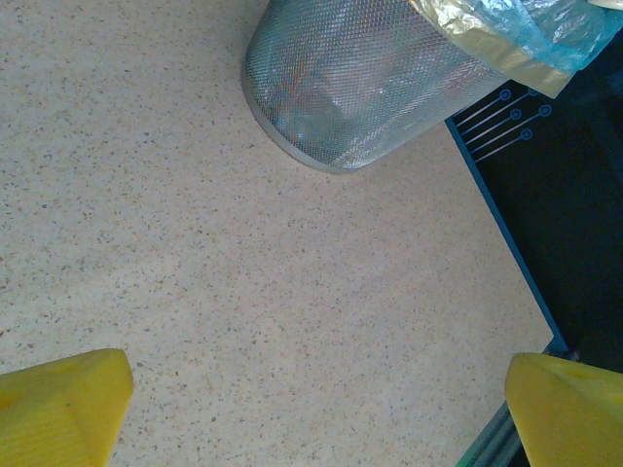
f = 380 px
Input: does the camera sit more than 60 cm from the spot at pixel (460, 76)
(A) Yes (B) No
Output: B
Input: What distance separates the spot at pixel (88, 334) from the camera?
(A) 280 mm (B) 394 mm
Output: A
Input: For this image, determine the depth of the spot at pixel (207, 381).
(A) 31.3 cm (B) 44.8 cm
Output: A
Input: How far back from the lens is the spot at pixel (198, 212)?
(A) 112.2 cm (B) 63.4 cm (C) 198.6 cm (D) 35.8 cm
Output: D
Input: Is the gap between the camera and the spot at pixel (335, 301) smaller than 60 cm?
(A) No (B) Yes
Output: B
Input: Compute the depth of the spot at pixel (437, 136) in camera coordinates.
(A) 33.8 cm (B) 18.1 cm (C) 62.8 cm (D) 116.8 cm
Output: C
